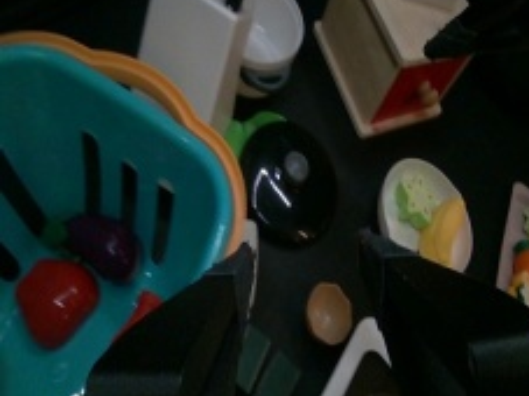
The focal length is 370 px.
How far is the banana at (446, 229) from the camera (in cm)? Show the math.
Real size: about 3.0 cm
Edge pixels: (430, 225), (457, 232)
Size in pixels = sqrt((457 - 430)^2 + (232 - 225)^2) = 28 px
Depth = focal length * real size / size in pixels = 370 * 3.0 / 28 = 39.6 cm
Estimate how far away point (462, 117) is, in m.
0.533
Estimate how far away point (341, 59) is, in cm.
47.2
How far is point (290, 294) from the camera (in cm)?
35.1
